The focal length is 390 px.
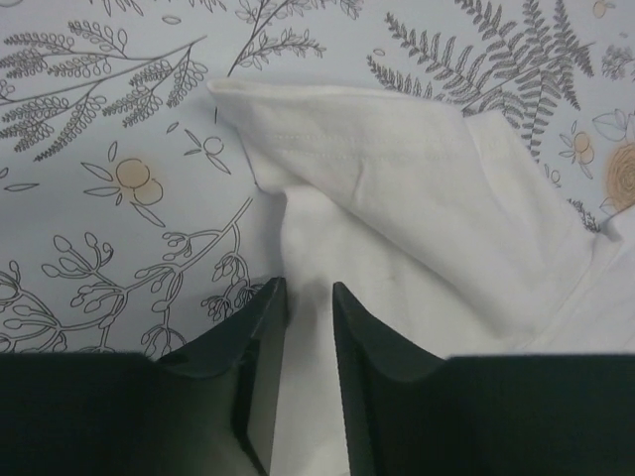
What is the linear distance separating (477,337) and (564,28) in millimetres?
157

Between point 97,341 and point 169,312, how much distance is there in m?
0.025

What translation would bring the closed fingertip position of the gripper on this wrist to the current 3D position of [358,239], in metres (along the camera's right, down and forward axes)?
(0.021, -0.019, 0.009)

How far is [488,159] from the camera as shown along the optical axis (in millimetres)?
167

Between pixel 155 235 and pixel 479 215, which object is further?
pixel 479 215

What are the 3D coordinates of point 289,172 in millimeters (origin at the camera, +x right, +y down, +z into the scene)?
(-7, -25, 141)

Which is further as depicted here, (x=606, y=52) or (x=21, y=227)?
(x=606, y=52)

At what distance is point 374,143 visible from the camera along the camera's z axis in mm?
132

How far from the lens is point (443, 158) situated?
144 millimetres

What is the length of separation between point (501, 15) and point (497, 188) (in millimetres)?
81

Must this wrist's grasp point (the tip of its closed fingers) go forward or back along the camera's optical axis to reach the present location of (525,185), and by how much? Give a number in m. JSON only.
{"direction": "forward", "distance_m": 0.025}

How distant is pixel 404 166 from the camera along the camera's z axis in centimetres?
13.9

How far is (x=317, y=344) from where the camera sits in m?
0.155

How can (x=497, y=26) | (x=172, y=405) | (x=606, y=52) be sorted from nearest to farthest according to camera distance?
1. (x=172, y=405)
2. (x=497, y=26)
3. (x=606, y=52)

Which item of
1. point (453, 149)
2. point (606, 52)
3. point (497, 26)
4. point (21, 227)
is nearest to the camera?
point (21, 227)

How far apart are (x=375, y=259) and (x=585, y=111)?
141 mm

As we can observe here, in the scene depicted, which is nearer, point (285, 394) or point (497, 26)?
point (285, 394)

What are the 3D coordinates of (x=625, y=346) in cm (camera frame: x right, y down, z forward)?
(18.4, 6.1, 22.4)

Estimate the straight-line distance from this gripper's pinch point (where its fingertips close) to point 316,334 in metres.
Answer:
0.020

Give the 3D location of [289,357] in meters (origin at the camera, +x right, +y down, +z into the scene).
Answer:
(-0.008, 0.045, 0.152)

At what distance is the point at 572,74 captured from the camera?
192mm

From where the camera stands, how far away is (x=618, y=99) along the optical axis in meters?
0.204

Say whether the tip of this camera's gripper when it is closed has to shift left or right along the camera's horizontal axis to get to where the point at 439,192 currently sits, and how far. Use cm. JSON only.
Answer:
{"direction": "right", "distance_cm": 5.1}

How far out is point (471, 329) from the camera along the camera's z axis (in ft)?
0.608

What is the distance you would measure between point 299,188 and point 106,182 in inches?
2.58

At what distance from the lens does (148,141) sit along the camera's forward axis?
13.3cm
